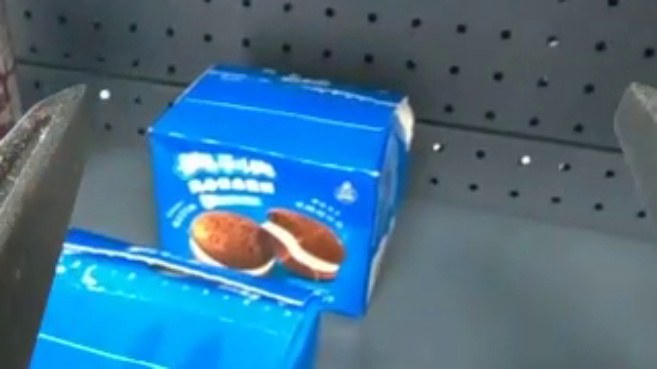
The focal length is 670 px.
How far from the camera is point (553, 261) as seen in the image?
0.389 m

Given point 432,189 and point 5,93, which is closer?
point 5,93

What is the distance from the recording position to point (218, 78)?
0.343 meters

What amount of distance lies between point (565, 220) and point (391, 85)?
136 millimetres

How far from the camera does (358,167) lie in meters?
0.289

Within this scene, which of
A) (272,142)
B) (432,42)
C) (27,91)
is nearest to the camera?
(272,142)

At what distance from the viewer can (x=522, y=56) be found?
14.54 inches

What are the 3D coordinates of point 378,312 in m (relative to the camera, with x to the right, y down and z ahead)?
(0.026, 0.065, 0.347)

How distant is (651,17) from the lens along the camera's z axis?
13.59 inches

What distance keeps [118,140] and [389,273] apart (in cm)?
20.6

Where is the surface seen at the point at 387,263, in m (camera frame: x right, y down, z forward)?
(0.033, 0.043, 0.378)

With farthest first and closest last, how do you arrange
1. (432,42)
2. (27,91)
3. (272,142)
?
1. (27,91)
2. (432,42)
3. (272,142)

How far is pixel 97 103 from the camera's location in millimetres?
436

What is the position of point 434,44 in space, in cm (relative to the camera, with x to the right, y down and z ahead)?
(6.0, -7.9, 37.5)

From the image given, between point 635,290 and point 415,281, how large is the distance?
0.120 metres

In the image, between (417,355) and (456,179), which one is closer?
(417,355)

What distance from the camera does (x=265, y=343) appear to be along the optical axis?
194 mm

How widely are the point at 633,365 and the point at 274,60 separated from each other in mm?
249

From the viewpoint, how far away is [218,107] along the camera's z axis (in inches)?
12.62

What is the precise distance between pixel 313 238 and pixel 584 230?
188 mm

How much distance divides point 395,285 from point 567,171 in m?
0.127

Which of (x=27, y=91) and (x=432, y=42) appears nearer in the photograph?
(x=432, y=42)

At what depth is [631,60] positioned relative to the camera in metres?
0.359
